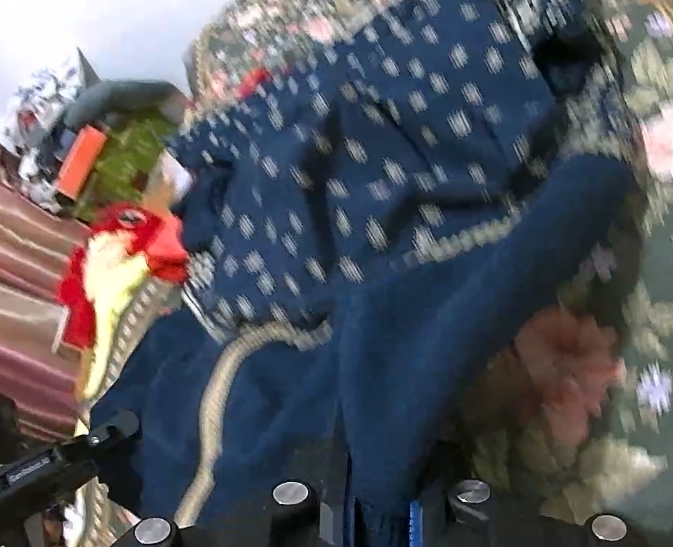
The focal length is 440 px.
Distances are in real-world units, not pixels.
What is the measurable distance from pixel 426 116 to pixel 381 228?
68 millimetres

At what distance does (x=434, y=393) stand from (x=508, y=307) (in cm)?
2.9

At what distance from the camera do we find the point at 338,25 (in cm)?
57.1

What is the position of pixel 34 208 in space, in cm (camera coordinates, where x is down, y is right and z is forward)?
(-31.9, -139.8, 167.5)

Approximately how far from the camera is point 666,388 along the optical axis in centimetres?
11.4

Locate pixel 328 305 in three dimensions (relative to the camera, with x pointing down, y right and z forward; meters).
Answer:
(0.017, -0.004, 0.230)

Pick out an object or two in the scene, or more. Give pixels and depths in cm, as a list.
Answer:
- sweater (385,256): 22.1 cm

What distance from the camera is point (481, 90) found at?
22.0cm

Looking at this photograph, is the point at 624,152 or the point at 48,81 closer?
the point at 624,152

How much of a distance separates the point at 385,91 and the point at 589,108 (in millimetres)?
120

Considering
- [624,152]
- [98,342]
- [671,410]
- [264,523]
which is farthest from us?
[98,342]

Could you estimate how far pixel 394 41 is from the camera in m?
0.280

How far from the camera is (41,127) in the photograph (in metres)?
1.484

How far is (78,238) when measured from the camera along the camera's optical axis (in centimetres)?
178.5

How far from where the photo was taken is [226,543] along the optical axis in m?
0.062

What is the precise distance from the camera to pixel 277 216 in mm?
250

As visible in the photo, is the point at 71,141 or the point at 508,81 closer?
the point at 508,81

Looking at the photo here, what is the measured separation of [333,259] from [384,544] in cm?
16.7
